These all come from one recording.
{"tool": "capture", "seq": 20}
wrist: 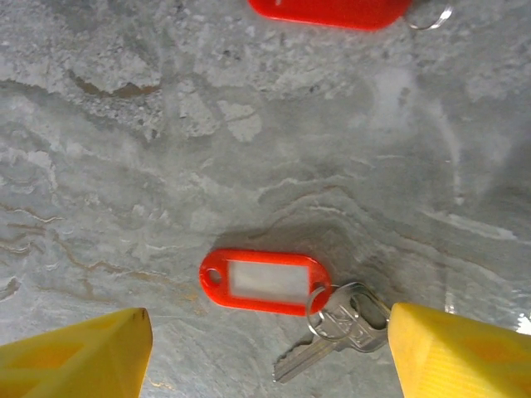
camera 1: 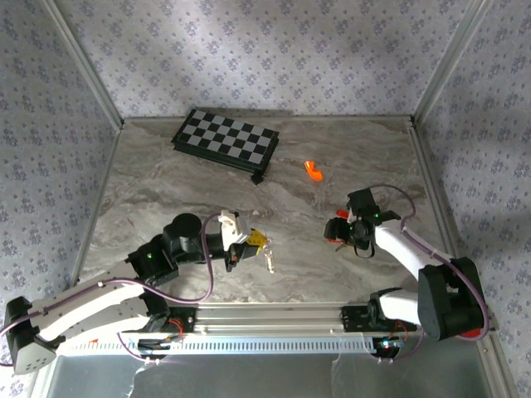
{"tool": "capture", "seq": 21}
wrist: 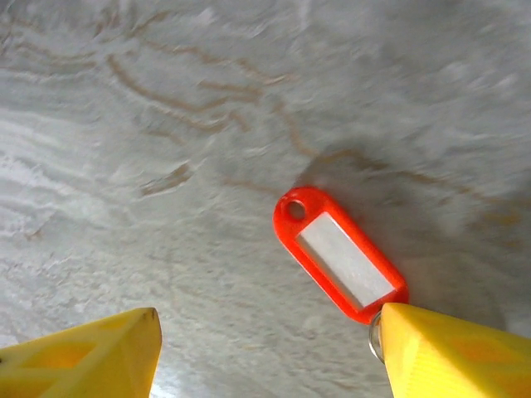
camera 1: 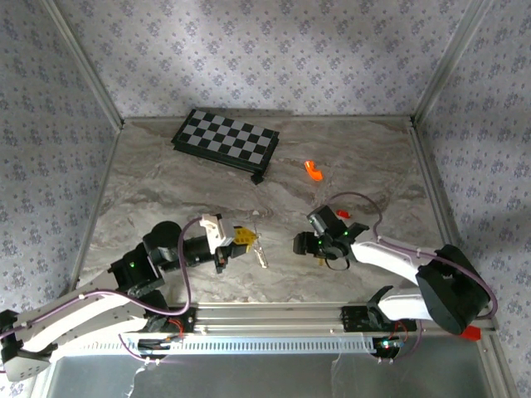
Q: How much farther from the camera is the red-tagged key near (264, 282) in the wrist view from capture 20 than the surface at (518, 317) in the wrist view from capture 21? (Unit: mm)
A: 32
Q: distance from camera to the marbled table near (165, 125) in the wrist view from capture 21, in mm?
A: 113
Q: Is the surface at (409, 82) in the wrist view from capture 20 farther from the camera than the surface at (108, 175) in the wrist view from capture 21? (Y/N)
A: N
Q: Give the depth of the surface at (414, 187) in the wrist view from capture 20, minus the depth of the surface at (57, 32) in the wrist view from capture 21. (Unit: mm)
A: -26
